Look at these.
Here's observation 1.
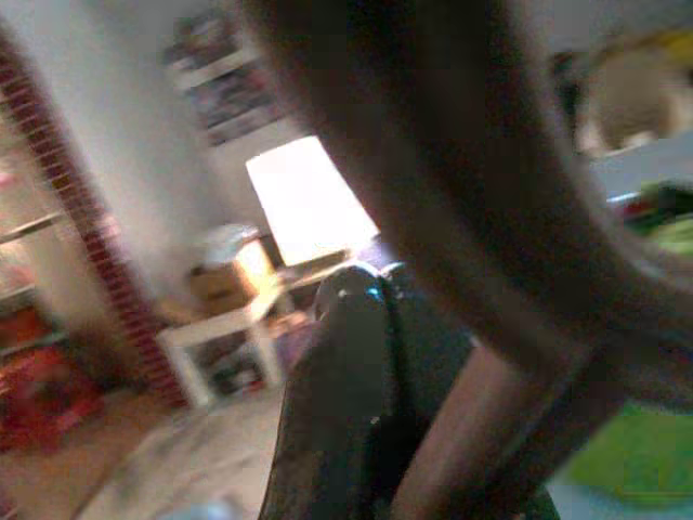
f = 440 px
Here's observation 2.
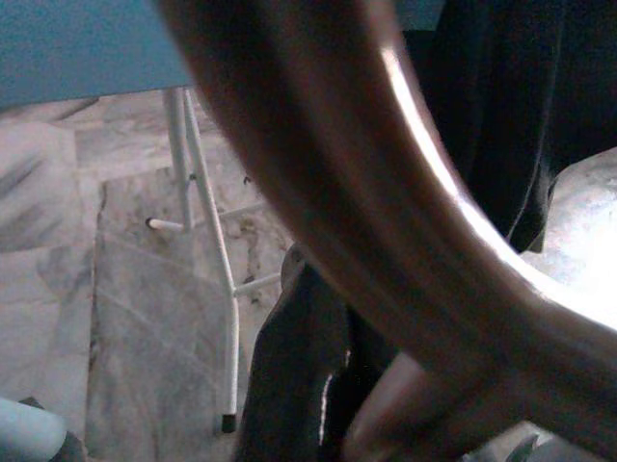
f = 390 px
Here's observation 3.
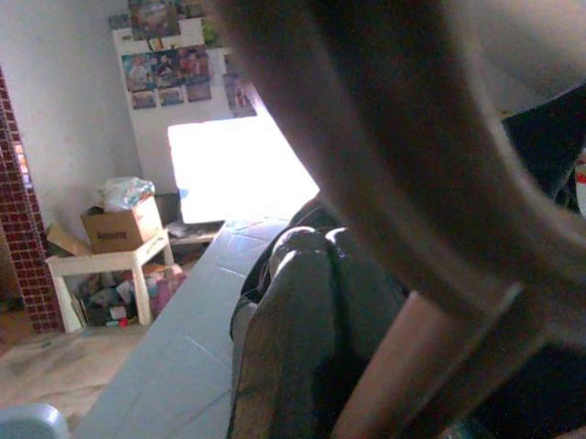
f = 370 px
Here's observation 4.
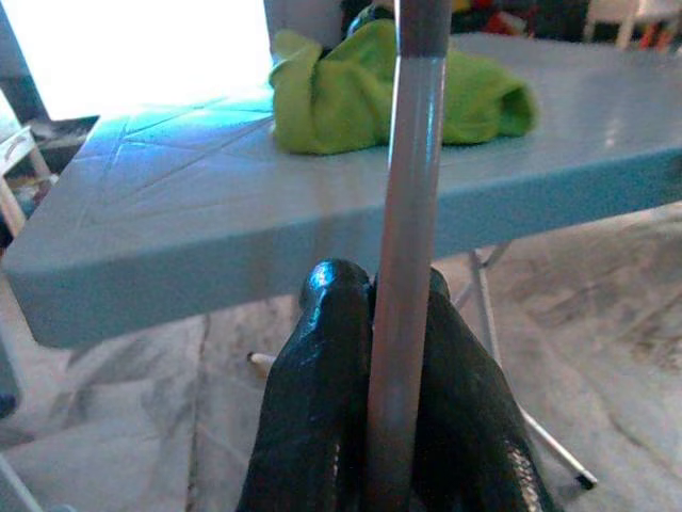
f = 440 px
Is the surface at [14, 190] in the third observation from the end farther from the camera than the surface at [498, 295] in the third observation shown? Yes
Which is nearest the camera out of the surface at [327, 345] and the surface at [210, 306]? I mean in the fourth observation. The surface at [327, 345]
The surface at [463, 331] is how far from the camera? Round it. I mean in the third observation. 6cm
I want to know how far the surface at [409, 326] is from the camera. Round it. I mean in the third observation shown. 7cm
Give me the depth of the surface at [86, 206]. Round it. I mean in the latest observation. 22cm
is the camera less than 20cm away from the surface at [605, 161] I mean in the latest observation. No
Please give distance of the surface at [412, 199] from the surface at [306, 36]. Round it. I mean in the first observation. 2cm
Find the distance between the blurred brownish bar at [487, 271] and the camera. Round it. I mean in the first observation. 5cm
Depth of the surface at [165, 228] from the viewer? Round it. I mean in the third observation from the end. 104cm
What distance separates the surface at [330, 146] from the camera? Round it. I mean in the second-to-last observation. 6cm
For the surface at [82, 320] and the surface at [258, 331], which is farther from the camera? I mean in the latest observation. The surface at [258, 331]
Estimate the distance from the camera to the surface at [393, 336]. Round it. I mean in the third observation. 7cm
